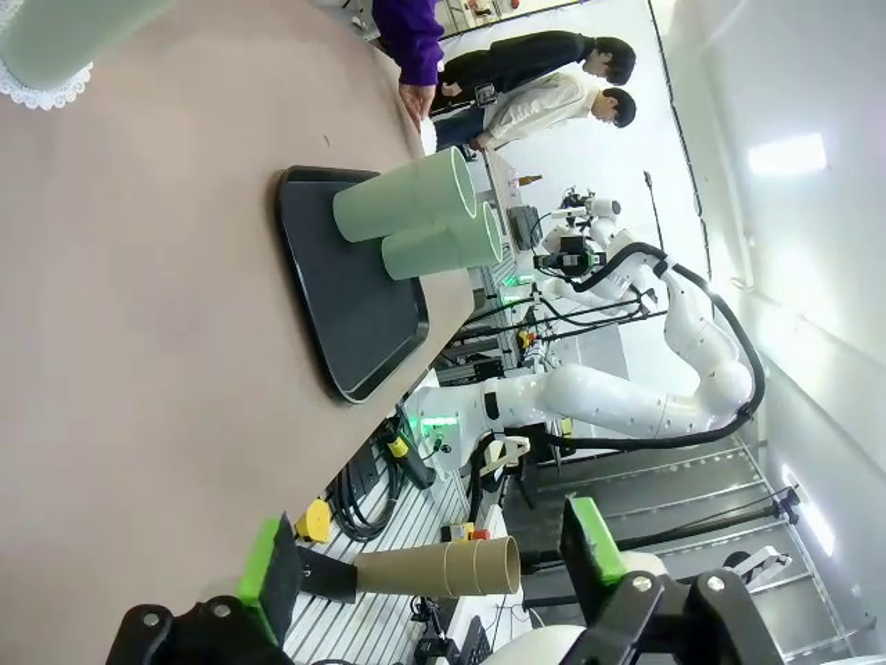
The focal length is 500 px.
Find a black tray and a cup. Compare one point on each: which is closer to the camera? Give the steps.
Black tray: pixel (367, 317), depth ≈ 62.3 cm
Cup: pixel (429, 190), depth ≈ 51.9 cm
Comparison: 51.9 < 62.3
Answer: cup
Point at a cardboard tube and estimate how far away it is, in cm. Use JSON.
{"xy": [496, 561], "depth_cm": 64.0}
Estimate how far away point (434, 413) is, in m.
0.998
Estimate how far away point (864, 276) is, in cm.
211.9
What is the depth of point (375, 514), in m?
0.817
